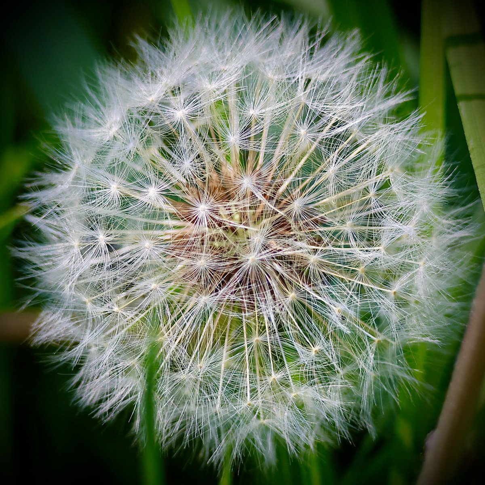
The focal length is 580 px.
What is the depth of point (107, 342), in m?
0.057
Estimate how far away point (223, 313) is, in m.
0.055
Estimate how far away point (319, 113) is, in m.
0.055
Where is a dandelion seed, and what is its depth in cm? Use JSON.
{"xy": [244, 236], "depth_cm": 5.5}
